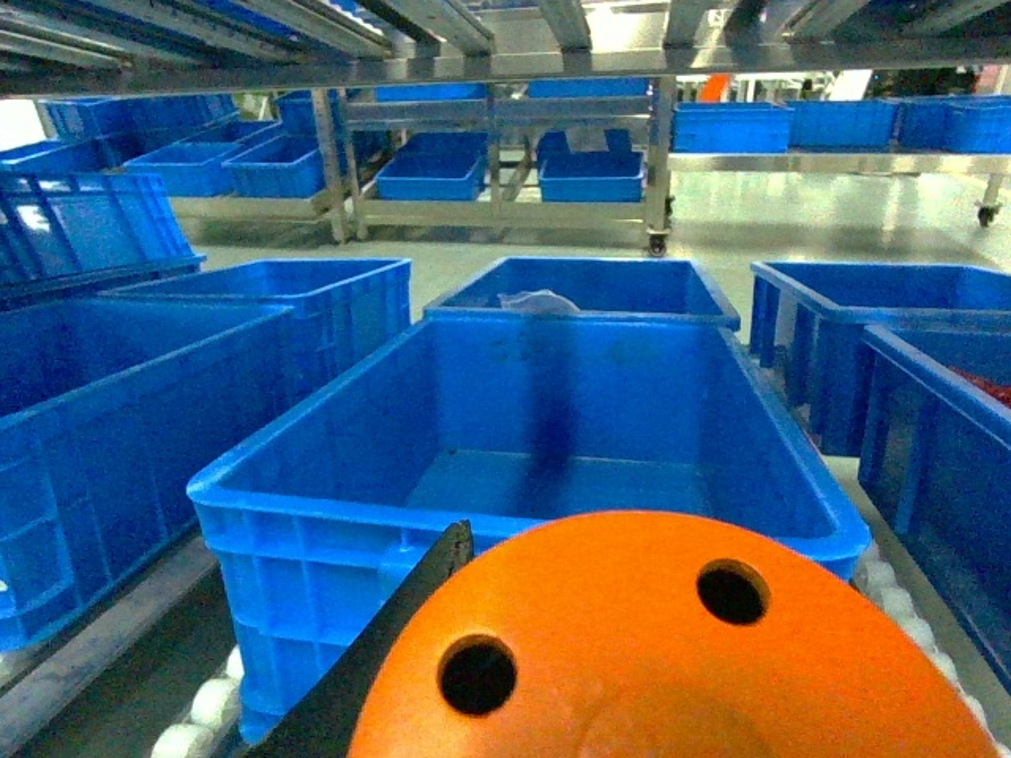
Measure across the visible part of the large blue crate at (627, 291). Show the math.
Real size ≈ 34.1 cm
Endpoints: (463, 284), (723, 296)
Size in pixels = √((723 - 463)² + (296 - 284)²) = 260 px
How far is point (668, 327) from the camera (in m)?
0.656
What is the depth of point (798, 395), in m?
0.819
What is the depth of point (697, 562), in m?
0.077
